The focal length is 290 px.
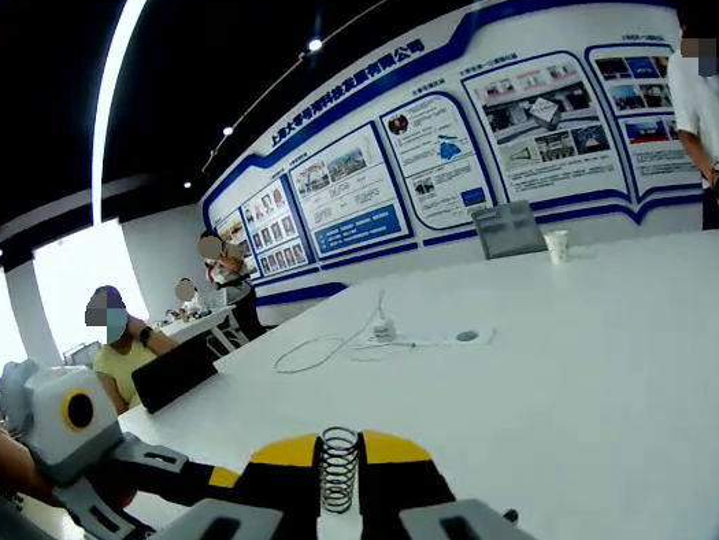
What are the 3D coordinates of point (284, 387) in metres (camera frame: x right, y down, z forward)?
(-0.138, 0.215, 0.486)

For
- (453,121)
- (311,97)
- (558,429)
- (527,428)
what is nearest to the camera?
(558,429)

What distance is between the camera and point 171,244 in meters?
4.02

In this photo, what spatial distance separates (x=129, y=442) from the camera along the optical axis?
0.13 metres

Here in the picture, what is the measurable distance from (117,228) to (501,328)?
5.02 meters

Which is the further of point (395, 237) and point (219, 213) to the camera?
point (219, 213)

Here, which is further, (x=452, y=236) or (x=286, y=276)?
(x=286, y=276)

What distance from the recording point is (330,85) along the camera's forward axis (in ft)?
7.69

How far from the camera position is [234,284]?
240.3 centimetres

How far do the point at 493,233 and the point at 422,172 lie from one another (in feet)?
2.64

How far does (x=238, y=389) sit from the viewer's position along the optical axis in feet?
1.70

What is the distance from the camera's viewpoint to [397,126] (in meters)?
2.15

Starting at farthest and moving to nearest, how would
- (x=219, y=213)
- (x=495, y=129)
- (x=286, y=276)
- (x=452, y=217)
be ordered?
(x=219, y=213), (x=286, y=276), (x=452, y=217), (x=495, y=129)

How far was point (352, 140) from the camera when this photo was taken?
2432mm

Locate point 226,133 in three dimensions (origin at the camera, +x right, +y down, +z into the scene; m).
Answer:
(-1.489, -1.615, 2.808)

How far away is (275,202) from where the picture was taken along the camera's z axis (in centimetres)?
326.8

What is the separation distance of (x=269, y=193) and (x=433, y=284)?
291.9 cm

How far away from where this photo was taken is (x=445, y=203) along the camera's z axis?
214.9 centimetres

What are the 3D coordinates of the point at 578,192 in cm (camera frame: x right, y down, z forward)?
(150.4, -57.1, 150.7)

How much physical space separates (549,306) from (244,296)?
7.893 ft

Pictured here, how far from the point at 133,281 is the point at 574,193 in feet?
17.50

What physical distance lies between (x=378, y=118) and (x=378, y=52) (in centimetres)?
64.5

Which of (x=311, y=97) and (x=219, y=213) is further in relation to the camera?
(x=219, y=213)
